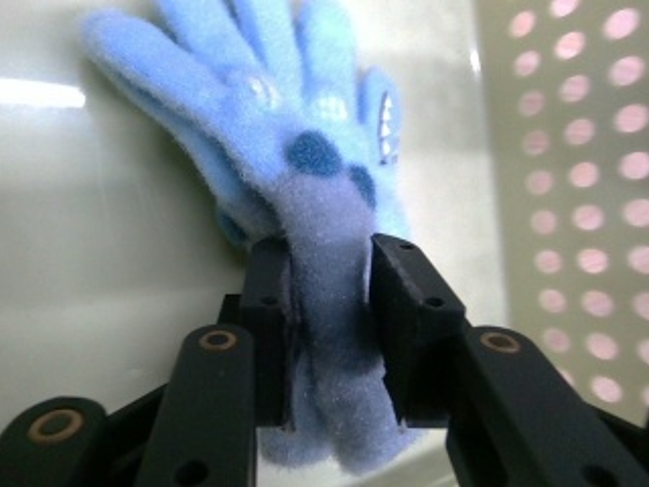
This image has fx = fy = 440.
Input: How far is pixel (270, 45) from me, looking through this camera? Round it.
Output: 10 centimetres
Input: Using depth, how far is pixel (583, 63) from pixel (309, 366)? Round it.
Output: 14 centimetres
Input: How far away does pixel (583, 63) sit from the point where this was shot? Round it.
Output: 16 centimetres
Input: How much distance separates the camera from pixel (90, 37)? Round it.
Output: 9 centimetres
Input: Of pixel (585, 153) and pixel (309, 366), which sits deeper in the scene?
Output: Pixel (585, 153)
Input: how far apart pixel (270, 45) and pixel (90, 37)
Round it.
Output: 4 centimetres
